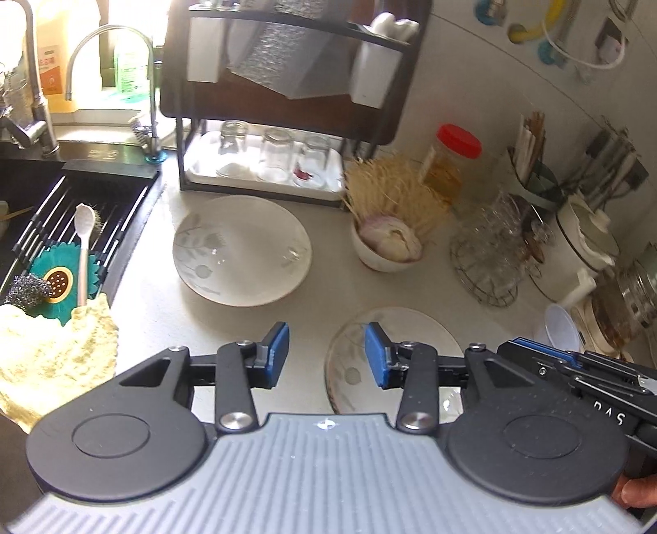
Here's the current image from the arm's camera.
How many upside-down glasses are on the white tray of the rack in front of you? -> There are three glasses on the white tray.
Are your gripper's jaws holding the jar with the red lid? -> No, the jar with the red lid is standing at the back of the counter.
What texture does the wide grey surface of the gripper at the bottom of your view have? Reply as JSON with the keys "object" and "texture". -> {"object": "grey gripper surface", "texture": "ridged with parallel lines"}
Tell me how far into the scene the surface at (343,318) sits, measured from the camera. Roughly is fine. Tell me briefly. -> 40 centimetres, roughly.
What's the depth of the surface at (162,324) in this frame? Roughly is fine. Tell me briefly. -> 32 centimetres from the camera.
